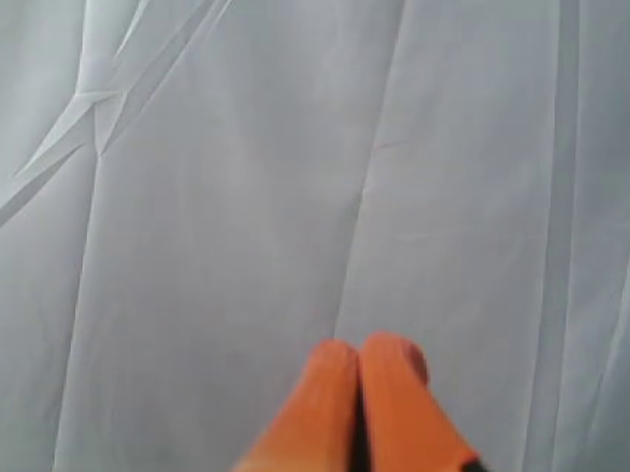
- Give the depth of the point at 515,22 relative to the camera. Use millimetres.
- 611 millimetres
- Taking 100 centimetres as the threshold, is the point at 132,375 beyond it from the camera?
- No
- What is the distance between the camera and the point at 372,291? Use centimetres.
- 68.0 centimetres
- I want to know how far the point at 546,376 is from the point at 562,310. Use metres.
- 0.068 metres
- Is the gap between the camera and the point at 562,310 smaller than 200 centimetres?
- Yes
